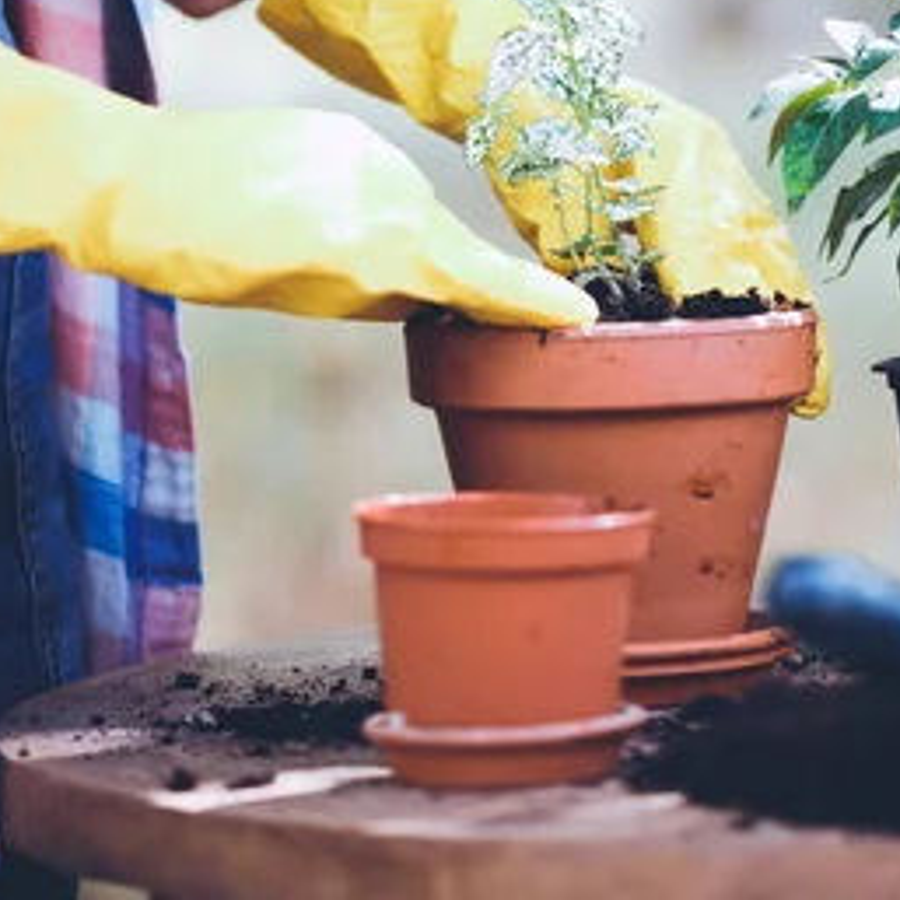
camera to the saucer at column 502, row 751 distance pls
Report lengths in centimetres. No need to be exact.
roughly 126 centimetres
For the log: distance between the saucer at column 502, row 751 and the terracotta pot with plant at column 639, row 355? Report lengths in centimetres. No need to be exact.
roughly 19 centimetres
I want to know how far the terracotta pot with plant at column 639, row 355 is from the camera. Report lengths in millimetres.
roughly 1399 millimetres
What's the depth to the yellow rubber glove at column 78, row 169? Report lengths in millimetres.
roughly 1380 millimetres
